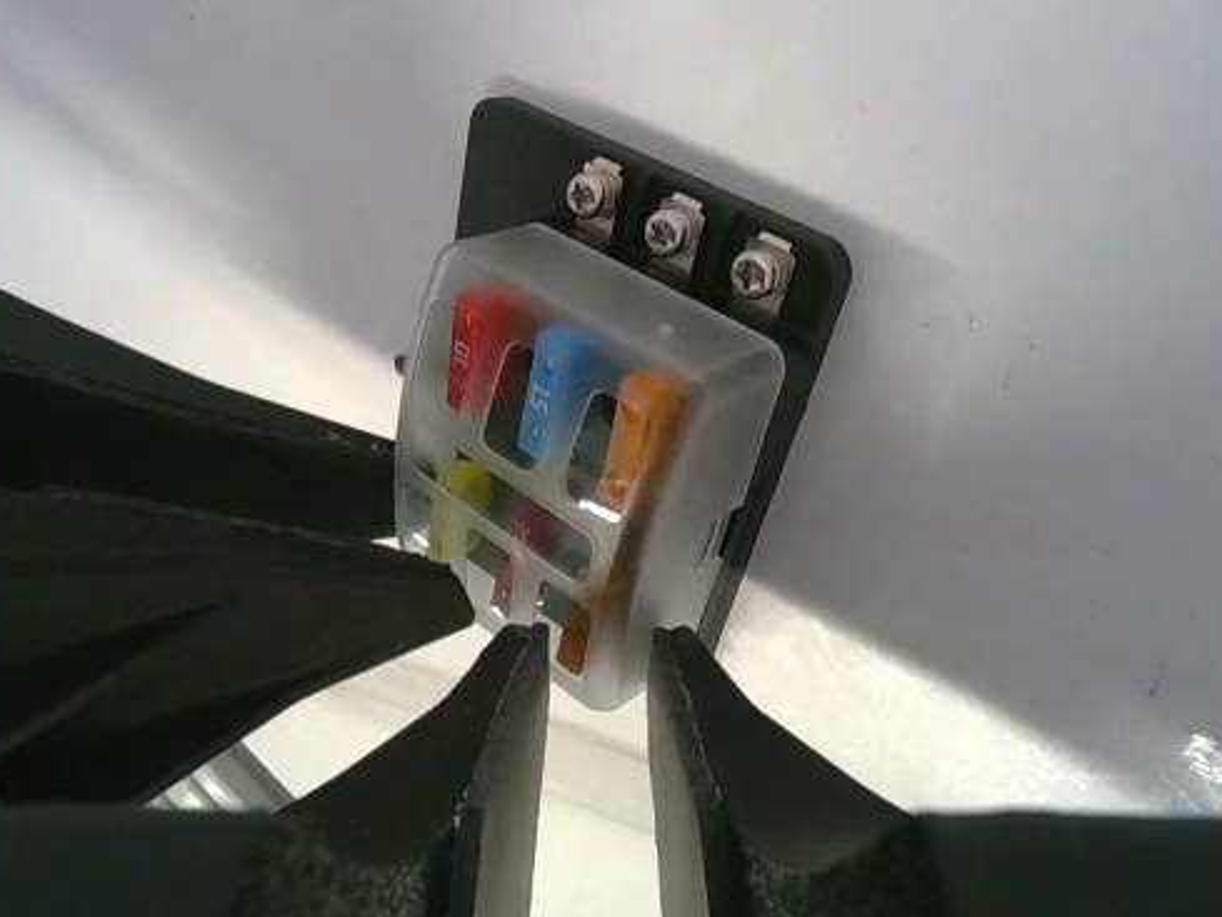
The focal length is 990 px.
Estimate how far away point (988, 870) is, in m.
0.033
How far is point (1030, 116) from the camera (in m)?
0.113
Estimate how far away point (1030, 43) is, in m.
0.110
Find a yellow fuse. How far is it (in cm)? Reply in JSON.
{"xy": [468, 480], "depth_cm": 15.3}
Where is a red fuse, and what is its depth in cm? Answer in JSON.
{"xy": [491, 318], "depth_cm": 14.1}
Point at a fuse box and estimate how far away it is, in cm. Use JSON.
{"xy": [586, 413], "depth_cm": 13.5}
